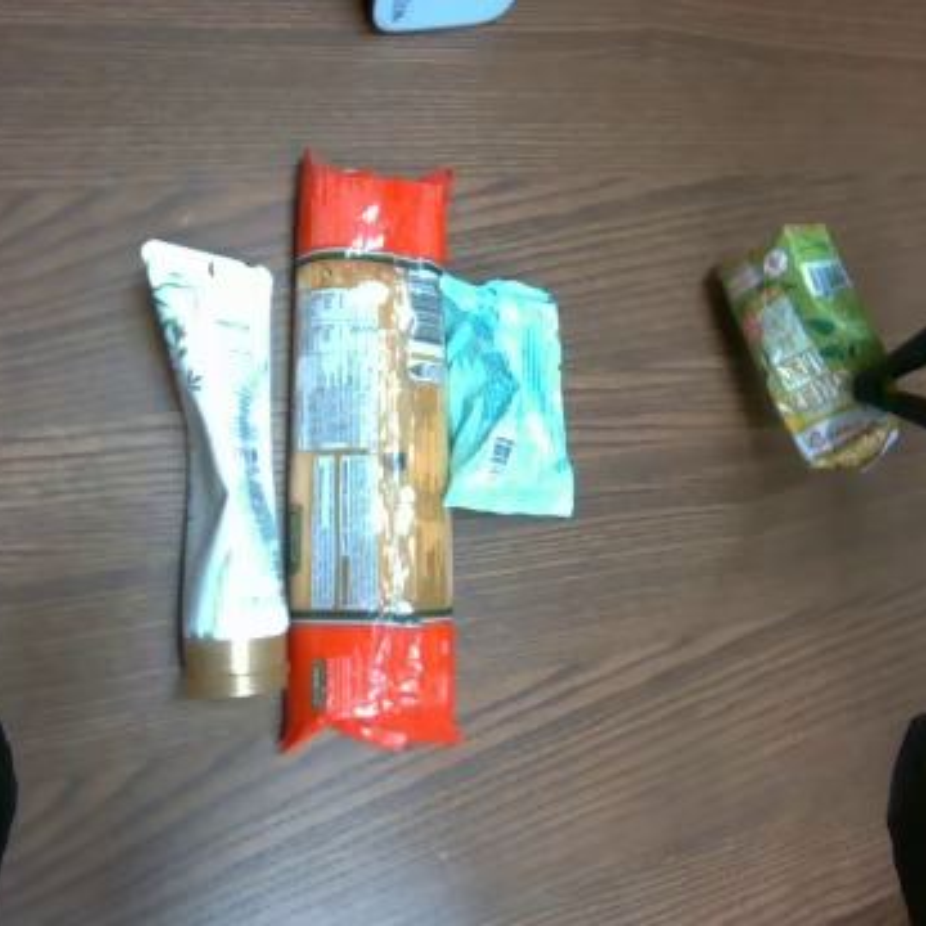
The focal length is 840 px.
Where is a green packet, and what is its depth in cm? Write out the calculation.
Pixel: (803, 322)
Opposite edges: (766, 245), (870, 463)
Size in the image = sqrt((870 - 766)**2 + (463 - 245)**2) = 242 px
Real size ~ 14.0 cm
Depth = focal length * real size / size in the image = 840 * 14.0 / 242 = 48.6 cm
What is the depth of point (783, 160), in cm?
56.0
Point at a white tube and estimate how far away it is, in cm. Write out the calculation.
Pixel: (214, 294)
Opposite edges: (205, 252), (250, 692)
Size in the image = sqrt((250 - 205)**2 + (692 - 252)**2) = 442 px
Real size ~ 21.0 cm
Depth = focal length * real size / size in the image = 840 * 21.0 / 442 = 39.9 cm
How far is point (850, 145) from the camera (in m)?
0.580
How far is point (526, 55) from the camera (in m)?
0.511
